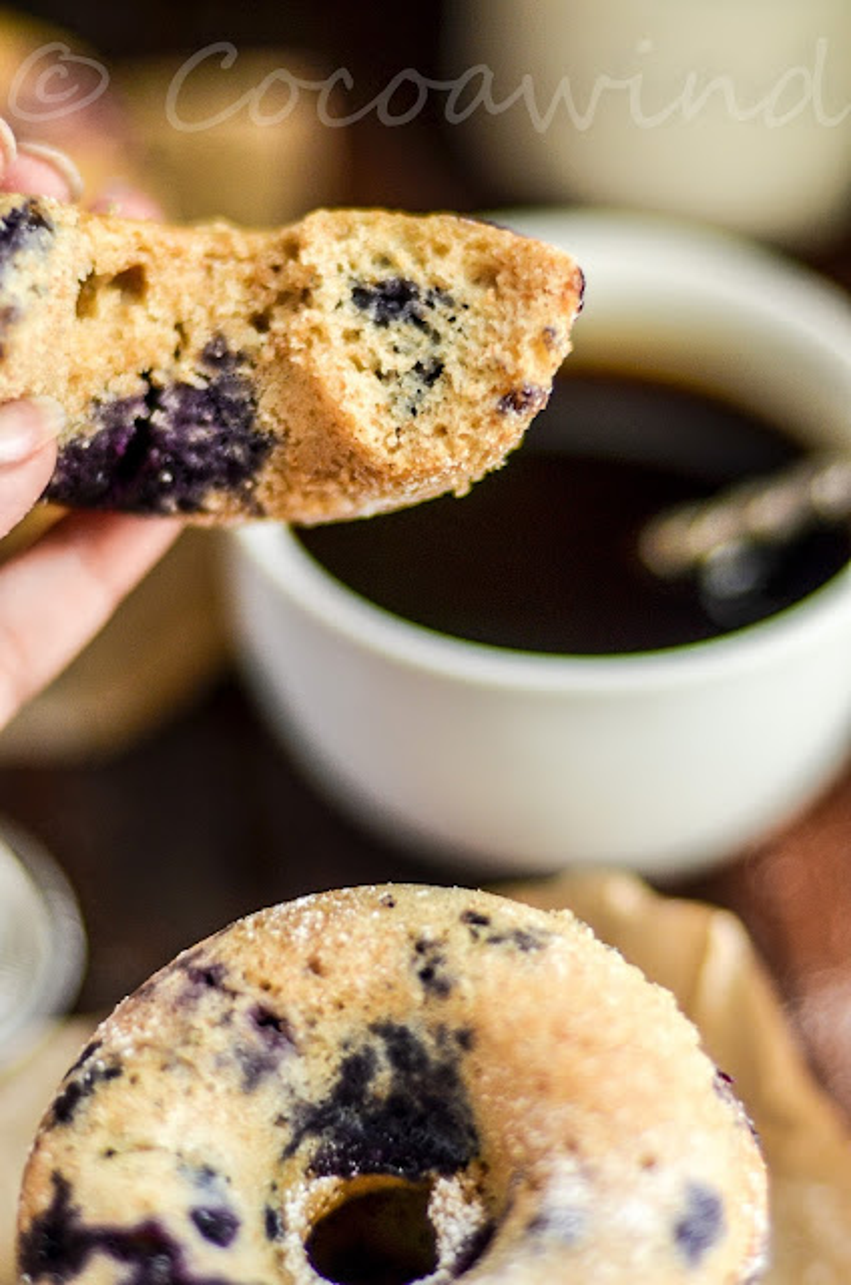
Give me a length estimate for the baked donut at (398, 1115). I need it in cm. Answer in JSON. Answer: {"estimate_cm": 7.4}
